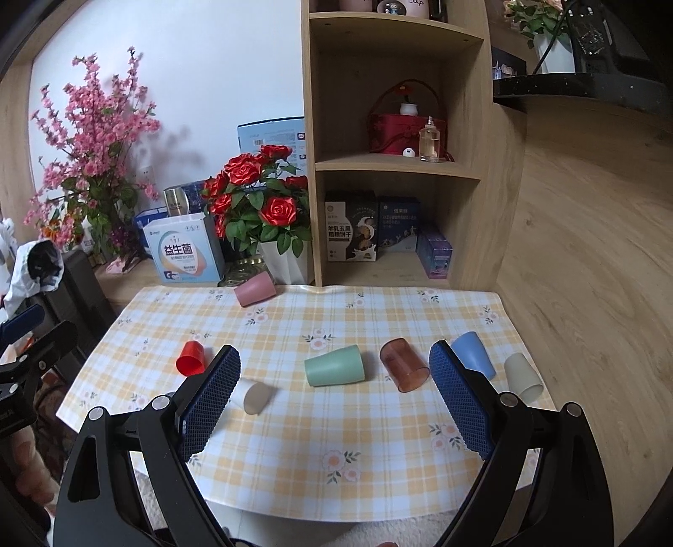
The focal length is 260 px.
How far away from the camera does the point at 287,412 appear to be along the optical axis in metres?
0.43

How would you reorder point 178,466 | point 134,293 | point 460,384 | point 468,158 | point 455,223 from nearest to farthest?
1. point 178,466
2. point 460,384
3. point 468,158
4. point 455,223
5. point 134,293

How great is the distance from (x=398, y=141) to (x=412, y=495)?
0.84 m

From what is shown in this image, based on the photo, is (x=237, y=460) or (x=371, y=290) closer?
(x=237, y=460)

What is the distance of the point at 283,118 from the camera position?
0.73 m

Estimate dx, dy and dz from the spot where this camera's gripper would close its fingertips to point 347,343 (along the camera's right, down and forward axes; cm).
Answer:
(3.4, 10.5, 44.6)

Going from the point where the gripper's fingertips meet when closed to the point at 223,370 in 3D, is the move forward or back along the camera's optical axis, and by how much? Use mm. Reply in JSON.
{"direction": "back", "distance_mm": 33}

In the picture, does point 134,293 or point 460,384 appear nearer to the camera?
point 460,384

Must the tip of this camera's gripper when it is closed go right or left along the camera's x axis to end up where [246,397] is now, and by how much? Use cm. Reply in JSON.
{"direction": "left", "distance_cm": 14.6}

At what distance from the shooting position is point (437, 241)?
31.36 inches

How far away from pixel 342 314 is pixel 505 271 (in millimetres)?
492

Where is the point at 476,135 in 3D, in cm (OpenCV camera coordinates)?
(36.7, -36.9, 51.2)

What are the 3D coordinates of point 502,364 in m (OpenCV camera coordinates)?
(0.389, 0.192, 0.480)

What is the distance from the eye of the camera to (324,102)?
70.7 centimetres

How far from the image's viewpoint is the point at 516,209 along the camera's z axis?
55.4 centimetres

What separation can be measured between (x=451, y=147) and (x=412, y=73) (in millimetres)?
306

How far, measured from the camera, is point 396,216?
0.89 metres

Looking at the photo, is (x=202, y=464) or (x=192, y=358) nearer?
(x=202, y=464)

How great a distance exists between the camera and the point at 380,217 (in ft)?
2.93

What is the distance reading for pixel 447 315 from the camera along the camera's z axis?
0.63 meters

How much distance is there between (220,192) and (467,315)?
2.341 feet

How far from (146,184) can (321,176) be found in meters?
0.78

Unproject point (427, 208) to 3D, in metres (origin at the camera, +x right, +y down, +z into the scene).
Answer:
(0.368, -0.276, 0.929)

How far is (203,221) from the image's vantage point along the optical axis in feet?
2.38

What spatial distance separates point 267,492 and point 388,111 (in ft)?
3.30

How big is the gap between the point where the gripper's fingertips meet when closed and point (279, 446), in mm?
356

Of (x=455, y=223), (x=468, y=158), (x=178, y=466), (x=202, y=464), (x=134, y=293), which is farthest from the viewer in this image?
(x=134, y=293)
